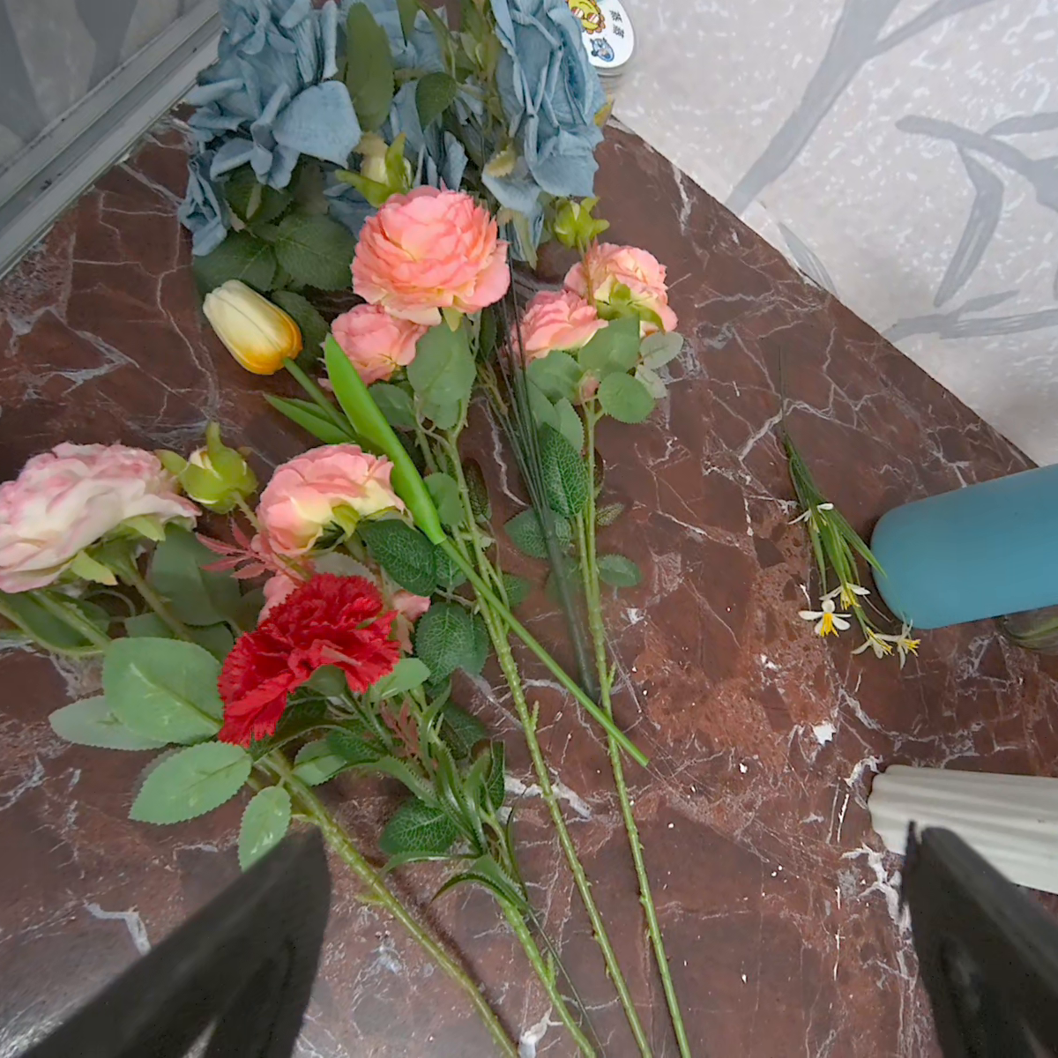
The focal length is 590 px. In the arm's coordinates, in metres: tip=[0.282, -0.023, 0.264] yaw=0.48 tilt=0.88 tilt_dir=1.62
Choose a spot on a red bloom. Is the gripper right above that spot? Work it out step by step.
Red bloom: at (329, 626)
Where the gripper would land: (414, 778)
Gap right in the image: about -0.044 m
Gap up in the image: about 0.056 m
Image right, in the arm's axes = (cos(yaw), sin(yaw)) = (cos(0.48), sin(0.48)) = (0.887, 0.462)
Image up, in the arm's axes = (-sin(yaw), cos(yaw)) = (-0.462, 0.887)
Move = gap right * image right + gap up * image up = -0.044 * (0.887, 0.462) + 0.056 * (-0.462, 0.887) = (-0.065, 0.029) m
Goal = tip + move = (0.282, -0.023) + (-0.065, 0.029) = (0.217, 0.006) m
Distance to move = sqrt((-0.065)^2 + 0.029^2) = 0.071 m
Lined up (within 0.02 m)? 0.071 >= 0.02, so no
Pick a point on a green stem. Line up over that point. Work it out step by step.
Green stem: at (481, 1004)
Where the gripper would land: (414, 778)
Gap right in the image: about 0.048 m
Gap up in the image: about -0.102 m
Image right, in the arm's axes = (cos(yaw), sin(yaw)) = (cos(0.48), sin(0.48)) = (0.887, 0.462)
Image up, in the arm's axes = (-sin(yaw), cos(yaw)) = (-0.462, 0.887)
Move = gap right * image right + gap up * image up = 0.048 * (0.887, 0.462) + (-0.102) * (-0.462, 0.887) = (0.090, -0.068) m
Goal = tip + move = (0.282, -0.023) + (0.090, -0.068) = (0.372, -0.091) m
Distance to move = sqrt(0.090^2 + (-0.068)^2) = 0.113 m
Lined up before moving (within 0.02 m)? 0.113 >= 0.02, so no
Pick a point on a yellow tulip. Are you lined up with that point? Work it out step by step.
Yellow tulip: at (252, 324)
Where the gripper would land: (414, 778)
Gap right in the image: about -0.096 m
Gap up in the image: about 0.200 m
Image right, in the arm's axes = (cos(yaw), sin(yaw)) = (cos(0.48), sin(0.48)) = (0.887, 0.462)
Image up, in the arm's axes = (-sin(yaw), cos(yaw)) = (-0.462, 0.887)
Move = gap right * image right + gap up * image up = -0.096 * (0.887, 0.462) + 0.200 * (-0.462, 0.887) = (-0.178, 0.133) m
Goal = tip + move = (0.282, -0.023) + (-0.178, 0.133) = (0.104, 0.110) m
Distance to move = sqrt((-0.178)^2 + 0.133^2) = 0.222 m
Lined up (within 0.02 m)? 0.222 >= 0.02, so no
